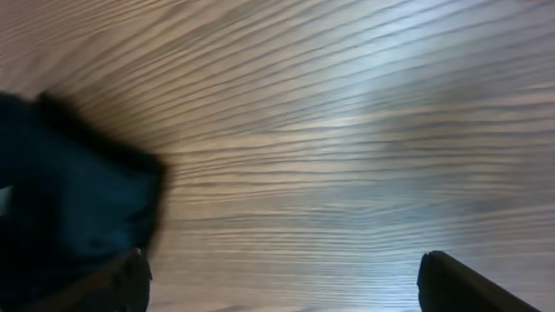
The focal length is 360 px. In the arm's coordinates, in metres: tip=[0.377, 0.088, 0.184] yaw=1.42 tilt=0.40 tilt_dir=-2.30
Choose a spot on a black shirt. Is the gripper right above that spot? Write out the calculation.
Black shirt: at (42, 194)
Going straight down, the gripper lands at: (371, 132)
Error right in the image ≈ -0.290 m
Error up in the image ≈ -0.069 m
Image right, in the arm's axes = (cos(yaw), sin(yaw)) = (cos(1.42), sin(1.42)) = (0.150, 0.989)
Image up, in the arm's axes = (-sin(yaw), cos(yaw)) = (-0.989, 0.150)
Move = error right · image right + error up · image up = -0.290 · (0.150, 0.989) + (-0.069) · (-0.989, 0.150) = (0.025, -0.297) m
Target = tip + move = (0.377, 0.088) + (0.025, -0.297) = (0.402, -0.209) m
Length of the move = √(0.025² + (-0.297)²) = 0.298 m
Lined up (within 0.02 m)? 0.298 ≥ 0.02, so no
